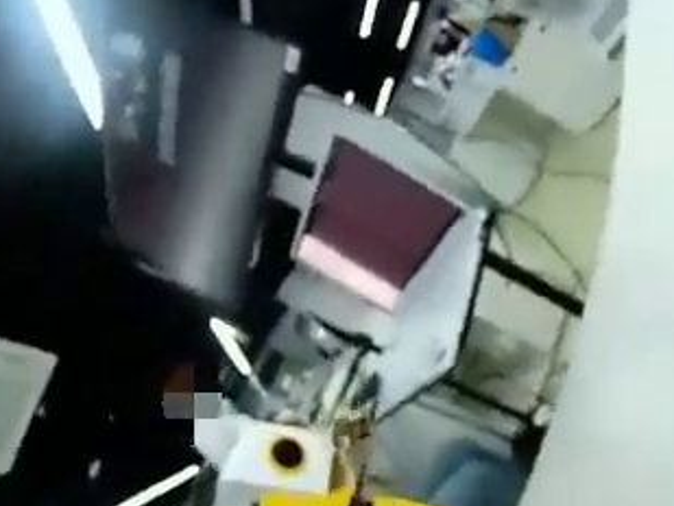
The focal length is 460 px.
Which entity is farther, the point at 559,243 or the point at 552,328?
the point at 559,243

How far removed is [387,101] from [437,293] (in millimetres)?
5107

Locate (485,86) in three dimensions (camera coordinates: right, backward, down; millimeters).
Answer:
(1002, -2911, -1156)

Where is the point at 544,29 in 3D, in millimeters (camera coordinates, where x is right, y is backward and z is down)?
(1147, -2202, -1282)

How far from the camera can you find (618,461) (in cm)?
28.7

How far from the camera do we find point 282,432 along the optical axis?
28.3 cm

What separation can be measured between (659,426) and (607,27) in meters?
1.892

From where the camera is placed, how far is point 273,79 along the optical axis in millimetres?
539

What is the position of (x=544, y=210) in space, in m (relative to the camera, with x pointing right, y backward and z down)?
(1.456, -3.026, -0.316)

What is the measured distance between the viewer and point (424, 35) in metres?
4.967

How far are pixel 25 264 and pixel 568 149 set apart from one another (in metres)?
3.727

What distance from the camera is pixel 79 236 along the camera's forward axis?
8.848 feet

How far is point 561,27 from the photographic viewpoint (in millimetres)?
1687

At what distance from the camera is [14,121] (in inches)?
71.78

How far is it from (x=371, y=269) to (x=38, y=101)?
210.6 cm

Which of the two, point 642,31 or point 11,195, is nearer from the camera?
point 642,31

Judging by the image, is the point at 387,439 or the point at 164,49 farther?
the point at 387,439

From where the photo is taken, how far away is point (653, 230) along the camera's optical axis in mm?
396

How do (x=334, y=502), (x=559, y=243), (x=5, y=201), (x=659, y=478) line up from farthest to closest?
(x=559, y=243), (x=5, y=201), (x=659, y=478), (x=334, y=502)

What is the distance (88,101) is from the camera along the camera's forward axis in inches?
73.25

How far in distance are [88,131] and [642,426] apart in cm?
284.1

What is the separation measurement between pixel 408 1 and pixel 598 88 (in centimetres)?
333.9

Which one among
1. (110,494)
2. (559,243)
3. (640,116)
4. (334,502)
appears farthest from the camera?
(110,494)
